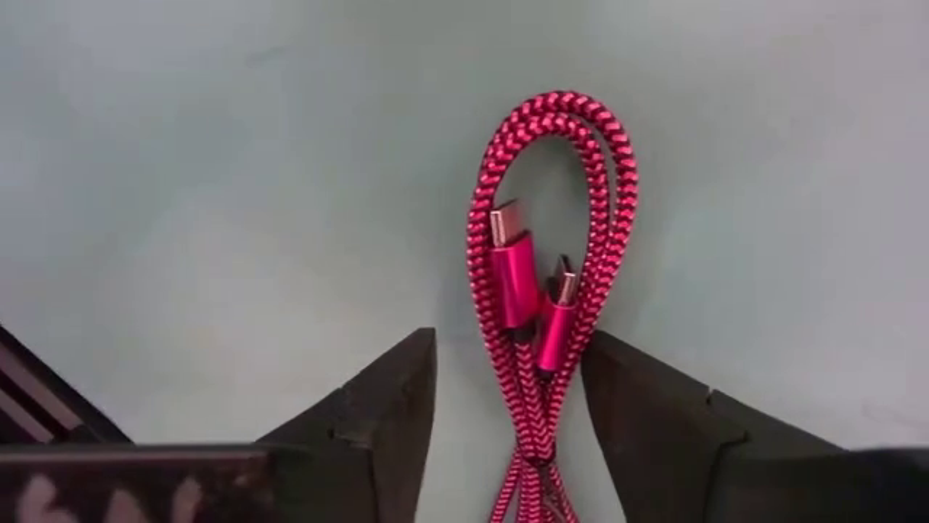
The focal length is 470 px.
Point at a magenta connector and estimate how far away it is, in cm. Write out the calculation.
Location: (511, 256)
Edge pixels: (505, 203), (522, 325)
Apparent span = sqrt((522 - 505)**2 + (325 - 203)**2) = 123 px
True span ~ 2.4 cm
Depth = focal length * true span / apparent span = 470 * 2.4 / 123 = 9.2 cm
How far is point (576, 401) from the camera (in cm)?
11.3
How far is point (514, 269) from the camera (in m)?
0.088
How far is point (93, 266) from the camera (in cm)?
12.0
